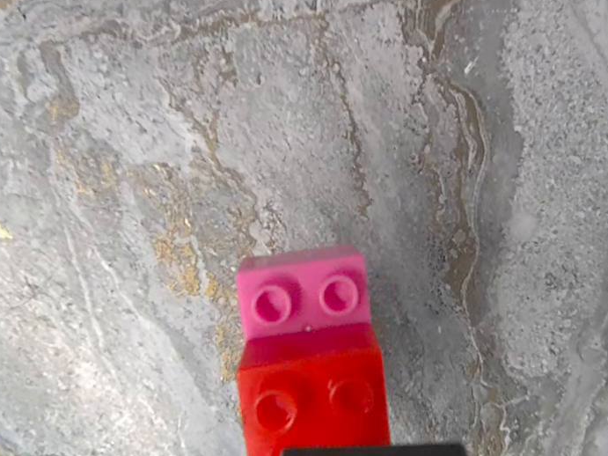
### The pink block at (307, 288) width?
18 mm.

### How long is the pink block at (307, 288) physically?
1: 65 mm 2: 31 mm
2

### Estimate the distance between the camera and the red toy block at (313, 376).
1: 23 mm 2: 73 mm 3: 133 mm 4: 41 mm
3

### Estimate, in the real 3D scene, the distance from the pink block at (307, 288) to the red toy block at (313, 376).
21 mm.

